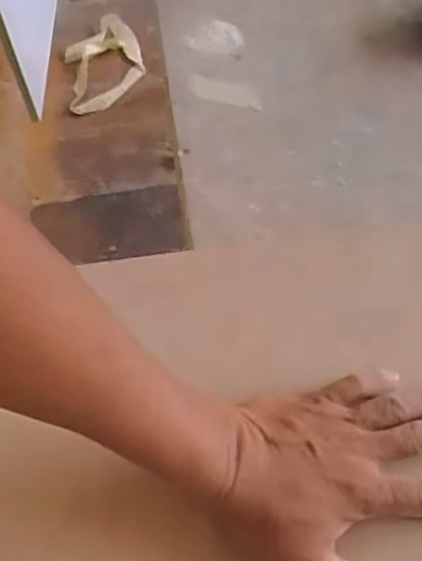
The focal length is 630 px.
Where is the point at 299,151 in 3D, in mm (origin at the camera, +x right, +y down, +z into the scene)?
(81, -117, 573)

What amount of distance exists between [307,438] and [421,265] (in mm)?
173

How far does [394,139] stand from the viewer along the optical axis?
1.867 ft

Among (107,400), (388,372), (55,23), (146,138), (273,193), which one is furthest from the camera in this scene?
(55,23)

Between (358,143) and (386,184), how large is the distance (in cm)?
5.4

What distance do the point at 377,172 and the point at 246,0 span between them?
24.0 cm

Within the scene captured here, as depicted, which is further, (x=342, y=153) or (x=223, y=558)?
(x=342, y=153)

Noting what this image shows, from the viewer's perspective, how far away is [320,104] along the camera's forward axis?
59.9 cm

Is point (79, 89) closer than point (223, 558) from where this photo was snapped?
No

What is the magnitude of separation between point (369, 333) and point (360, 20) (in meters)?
0.353

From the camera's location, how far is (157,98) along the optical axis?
1.603 m

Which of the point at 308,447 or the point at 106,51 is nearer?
the point at 308,447

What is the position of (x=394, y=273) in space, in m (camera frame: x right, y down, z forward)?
(0.139, -0.005, 0.476)

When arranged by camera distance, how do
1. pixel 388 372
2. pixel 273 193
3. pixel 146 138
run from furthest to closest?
1. pixel 146 138
2. pixel 273 193
3. pixel 388 372

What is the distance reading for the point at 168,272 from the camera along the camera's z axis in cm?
48.8

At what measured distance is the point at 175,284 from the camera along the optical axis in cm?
48.2

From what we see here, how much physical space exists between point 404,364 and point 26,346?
0.278 m

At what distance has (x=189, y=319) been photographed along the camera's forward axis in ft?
1.529

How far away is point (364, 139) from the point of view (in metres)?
0.572

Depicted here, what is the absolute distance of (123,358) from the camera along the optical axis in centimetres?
32.4

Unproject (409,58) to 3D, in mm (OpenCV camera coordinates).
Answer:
(192, -215, 608)

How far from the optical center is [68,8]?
1751 millimetres

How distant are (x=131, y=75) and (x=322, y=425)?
4.743ft
